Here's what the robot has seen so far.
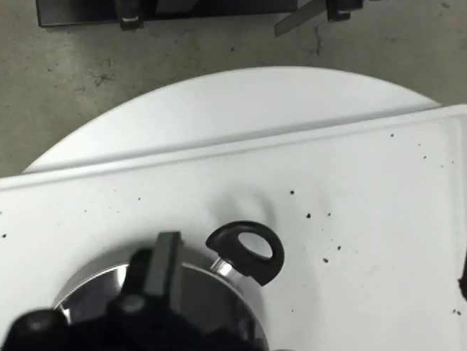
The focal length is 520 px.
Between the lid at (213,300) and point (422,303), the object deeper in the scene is point (422,303).
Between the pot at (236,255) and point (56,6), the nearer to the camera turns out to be the pot at (236,255).
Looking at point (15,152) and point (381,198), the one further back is point (15,152).
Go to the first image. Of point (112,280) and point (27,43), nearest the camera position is point (112,280).
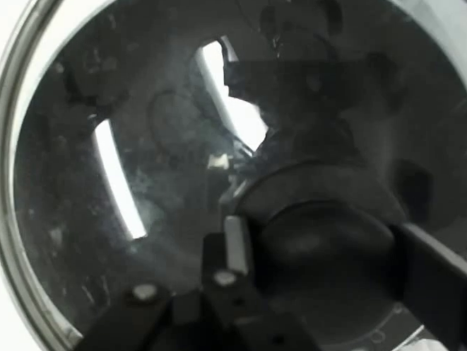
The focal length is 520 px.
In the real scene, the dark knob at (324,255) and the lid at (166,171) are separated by 3 in, point to point.
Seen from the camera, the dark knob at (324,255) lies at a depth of 6 in.
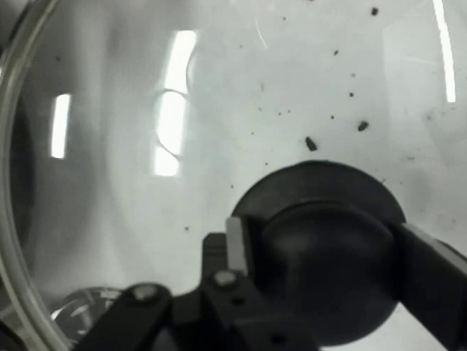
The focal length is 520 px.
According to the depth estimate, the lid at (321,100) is 9 in from the camera.
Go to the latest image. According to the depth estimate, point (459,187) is 9 in from the camera.
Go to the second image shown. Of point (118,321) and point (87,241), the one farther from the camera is point (87,241).
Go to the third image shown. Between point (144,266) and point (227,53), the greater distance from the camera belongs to point (144,266).
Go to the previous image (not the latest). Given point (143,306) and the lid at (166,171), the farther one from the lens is the lid at (166,171).
